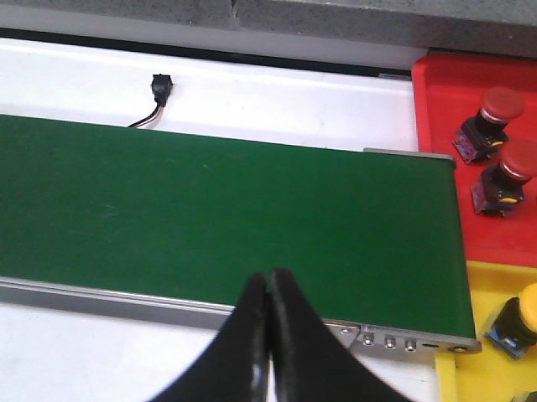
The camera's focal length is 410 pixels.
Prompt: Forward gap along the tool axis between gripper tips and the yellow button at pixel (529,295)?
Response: That'd be 14.6 cm.

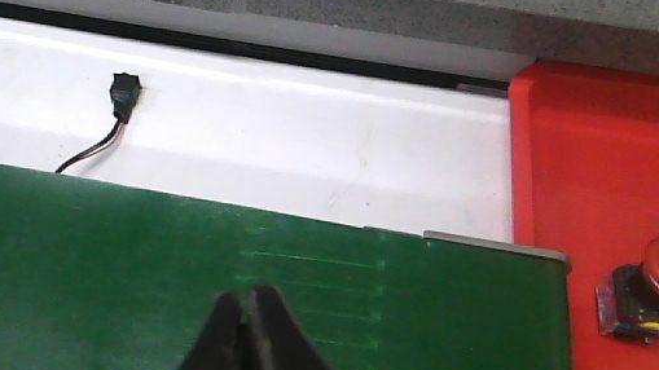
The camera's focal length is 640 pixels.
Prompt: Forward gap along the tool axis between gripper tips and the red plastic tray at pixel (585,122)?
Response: That'd be 36.5 cm.

